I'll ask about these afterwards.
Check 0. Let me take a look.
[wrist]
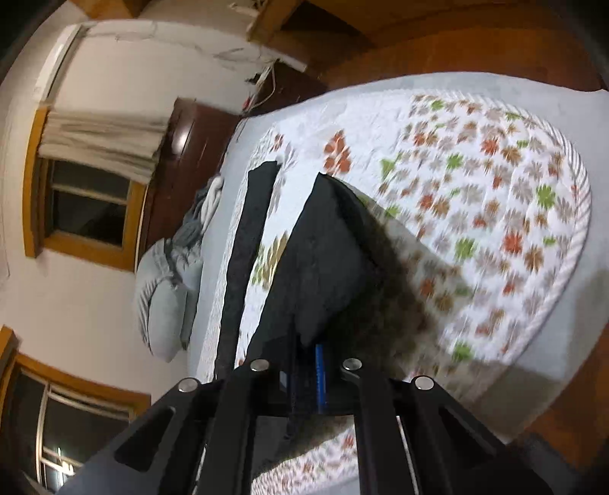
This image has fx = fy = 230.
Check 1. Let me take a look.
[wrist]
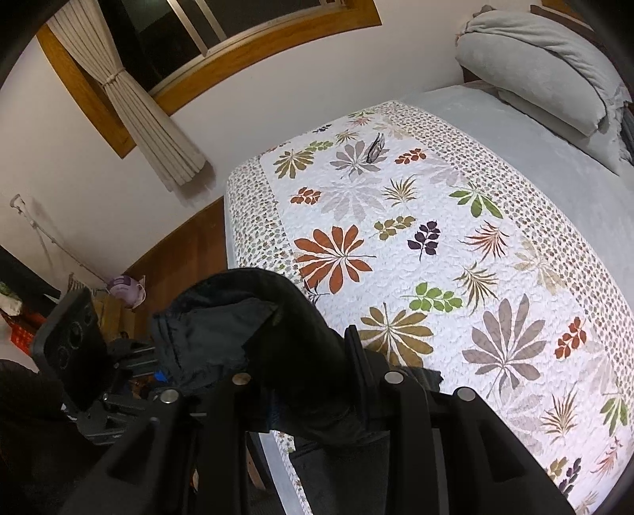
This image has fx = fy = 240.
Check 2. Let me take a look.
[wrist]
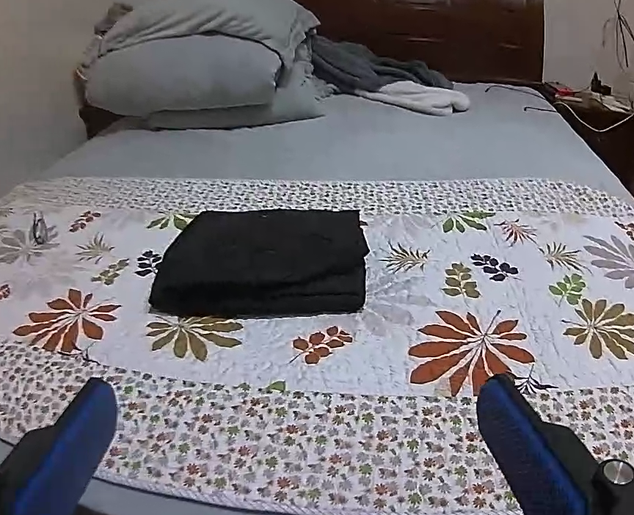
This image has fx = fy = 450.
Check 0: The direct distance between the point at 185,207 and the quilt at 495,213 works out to 206 cm.
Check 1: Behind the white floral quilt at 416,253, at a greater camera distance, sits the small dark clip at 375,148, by 19 cm.
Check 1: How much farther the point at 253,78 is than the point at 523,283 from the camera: 59 cm.
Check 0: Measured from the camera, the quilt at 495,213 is 9 cm away.
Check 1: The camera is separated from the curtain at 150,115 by 76 cm.
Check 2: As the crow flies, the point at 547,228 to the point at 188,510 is 76 cm.
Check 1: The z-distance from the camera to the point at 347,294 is 44 cm.
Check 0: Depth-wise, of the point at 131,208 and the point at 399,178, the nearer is the point at 399,178.
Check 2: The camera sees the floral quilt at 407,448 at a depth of 44 cm.
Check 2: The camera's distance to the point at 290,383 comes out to 53 cm.
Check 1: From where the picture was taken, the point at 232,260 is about 62 cm away.
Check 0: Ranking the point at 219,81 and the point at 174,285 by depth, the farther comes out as the point at 219,81.
